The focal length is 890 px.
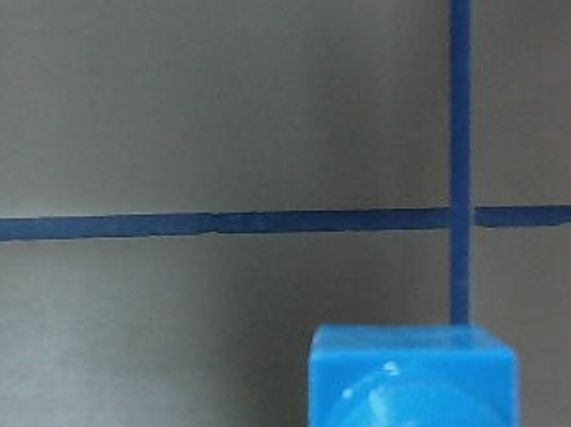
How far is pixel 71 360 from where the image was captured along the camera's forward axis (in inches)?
16.39

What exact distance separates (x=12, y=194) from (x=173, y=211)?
7.2 cm

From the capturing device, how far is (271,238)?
41.6cm

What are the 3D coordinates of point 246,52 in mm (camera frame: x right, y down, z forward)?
(-18, -74, 412)

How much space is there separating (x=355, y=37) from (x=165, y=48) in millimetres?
87

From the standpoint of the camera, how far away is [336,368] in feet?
0.482

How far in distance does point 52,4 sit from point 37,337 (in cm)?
15.1

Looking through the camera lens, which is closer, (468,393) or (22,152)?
(468,393)

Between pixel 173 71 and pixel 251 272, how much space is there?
9.9 centimetres

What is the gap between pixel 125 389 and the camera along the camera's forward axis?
1.372 ft

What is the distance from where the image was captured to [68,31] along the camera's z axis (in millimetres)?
407

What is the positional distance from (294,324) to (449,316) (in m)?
0.075

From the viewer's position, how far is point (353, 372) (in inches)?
5.75

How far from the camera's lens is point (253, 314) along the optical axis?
0.419 m

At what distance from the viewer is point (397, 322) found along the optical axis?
421 millimetres

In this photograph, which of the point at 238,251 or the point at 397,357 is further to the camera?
the point at 238,251

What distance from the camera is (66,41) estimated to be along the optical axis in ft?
1.336

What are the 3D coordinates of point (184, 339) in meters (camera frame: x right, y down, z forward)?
(-0.047, 0.059, 0.418)

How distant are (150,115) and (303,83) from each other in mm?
72

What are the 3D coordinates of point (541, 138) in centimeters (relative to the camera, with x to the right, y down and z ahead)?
(12.3, -3.6, 41.9)
